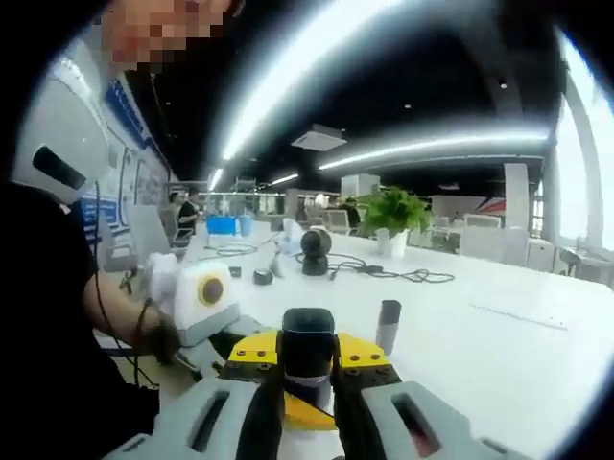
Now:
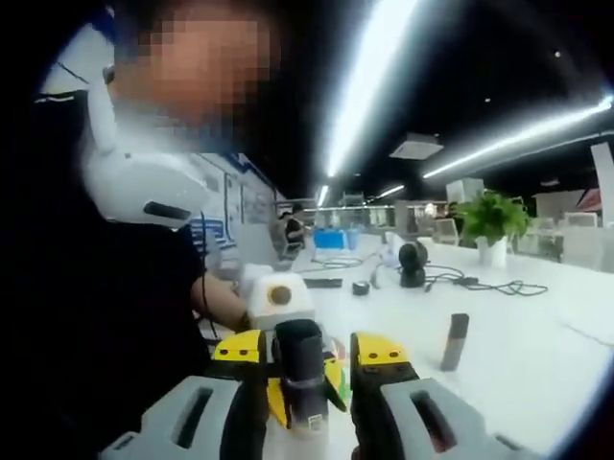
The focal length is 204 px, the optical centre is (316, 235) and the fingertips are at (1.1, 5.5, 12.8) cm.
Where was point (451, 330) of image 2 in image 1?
[382, 316]
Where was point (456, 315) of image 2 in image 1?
[386, 302]
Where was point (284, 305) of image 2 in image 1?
[215, 301]
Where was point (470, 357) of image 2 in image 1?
[402, 341]
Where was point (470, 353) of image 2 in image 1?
[398, 335]
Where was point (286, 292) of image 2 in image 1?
[218, 286]
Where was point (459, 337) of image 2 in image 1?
[391, 323]
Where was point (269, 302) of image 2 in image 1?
[199, 299]
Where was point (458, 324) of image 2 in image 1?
[389, 310]
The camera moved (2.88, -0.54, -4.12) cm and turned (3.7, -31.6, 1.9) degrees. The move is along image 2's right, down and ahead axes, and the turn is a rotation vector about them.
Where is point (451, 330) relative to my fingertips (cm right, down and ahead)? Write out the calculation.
In image 1: (382, 316)
Lens distortion: too large to triangulate
Depth by eye ~ 19.0 cm
Right of the camera ~ 16.6 cm
Down from the camera ~ 11.6 cm
From the fingertips = (right, down, depth) - fingertips = (16.6, 11.6, 19.0) - (1.1, 5.5, 12.8) = (15.5, 6.1, 6.2) cm
Would closing now pinch that exact spot? no
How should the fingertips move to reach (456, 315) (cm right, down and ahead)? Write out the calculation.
In image 1: (386, 302)
Lens distortion: too large to triangulate
Depth by eye ~ 19.1 cm
Right of the camera ~ 17.0 cm
Down from the camera ~ 9.8 cm
From the fingertips = (right, down, depth) - fingertips = (17.0, 9.8, 19.1) - (1.1, 5.5, 12.8) = (15.9, 4.3, 6.3) cm
Would closing now pinch that exact spot? no
